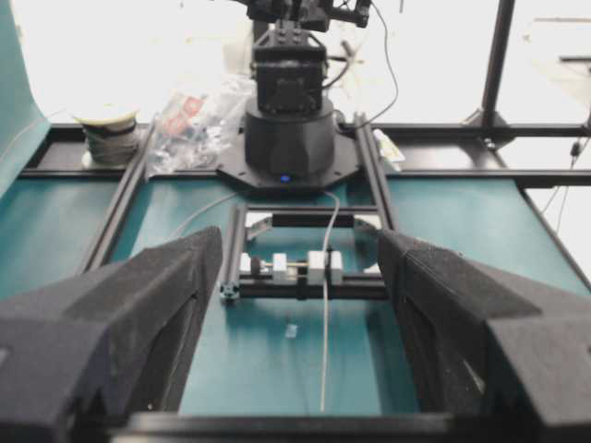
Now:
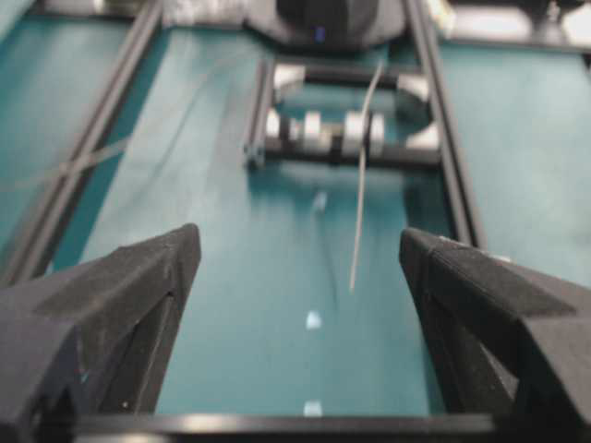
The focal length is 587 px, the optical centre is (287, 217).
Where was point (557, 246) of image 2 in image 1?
hidden
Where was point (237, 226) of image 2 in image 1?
[218, 357]
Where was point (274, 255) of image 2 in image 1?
[252, 381]
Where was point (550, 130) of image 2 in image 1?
[492, 249]
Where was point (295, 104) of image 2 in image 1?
[266, 245]
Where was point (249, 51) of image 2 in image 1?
[222, 197]
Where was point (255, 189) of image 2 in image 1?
[232, 324]
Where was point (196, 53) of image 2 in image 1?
[175, 202]
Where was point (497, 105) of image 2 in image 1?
[443, 230]
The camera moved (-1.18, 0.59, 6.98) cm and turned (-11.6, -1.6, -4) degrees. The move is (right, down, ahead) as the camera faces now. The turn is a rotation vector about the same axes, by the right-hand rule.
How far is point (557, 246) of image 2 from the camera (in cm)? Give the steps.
Same point in image 1: hidden, so can't triangulate
Depth by eye ~ 47.7 cm
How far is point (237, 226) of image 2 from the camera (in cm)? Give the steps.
Same point in image 1: (218, 357)
Lens distortion: small
Corrected for the turn = (218, 357) rotated by (11.6, 1.6, 4) degrees = (231, 231)
Shift in x = 231 - 237 = -6 px, too small to triangulate
Depth by eye ~ 47.5 cm
